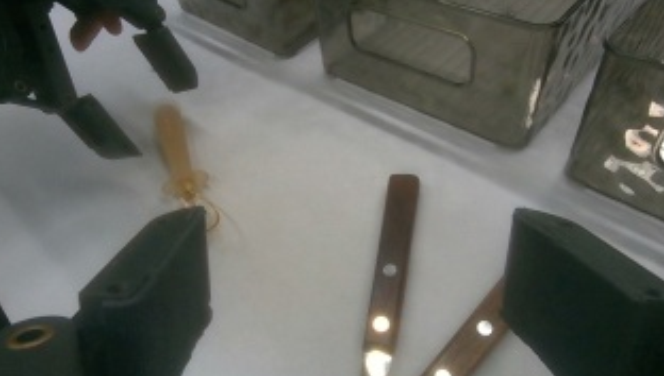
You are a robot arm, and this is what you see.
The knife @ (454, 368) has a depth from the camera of 177 mm.
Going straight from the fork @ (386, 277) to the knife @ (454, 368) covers 48 mm.
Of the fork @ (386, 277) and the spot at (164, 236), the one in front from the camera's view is the spot at (164, 236).
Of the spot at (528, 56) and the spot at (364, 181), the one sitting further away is the spot at (364, 181).
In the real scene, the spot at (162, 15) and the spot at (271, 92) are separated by 88 mm, point to point.
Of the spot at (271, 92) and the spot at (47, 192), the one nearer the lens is the spot at (47, 192).
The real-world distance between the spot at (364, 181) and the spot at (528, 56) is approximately 101 mm.
